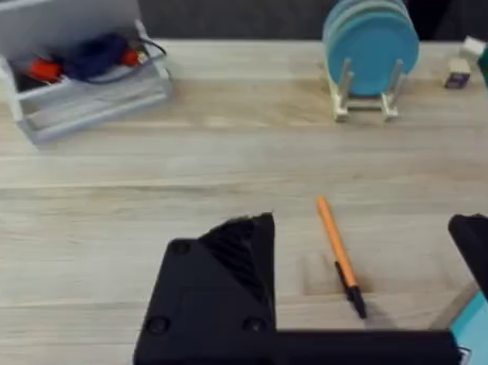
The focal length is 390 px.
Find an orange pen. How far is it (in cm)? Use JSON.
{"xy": [339, 255], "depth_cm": 41.4}
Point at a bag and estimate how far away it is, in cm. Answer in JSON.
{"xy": [475, 331], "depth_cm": 34.0}
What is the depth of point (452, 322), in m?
0.387
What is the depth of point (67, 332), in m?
0.368
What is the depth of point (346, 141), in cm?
50.5
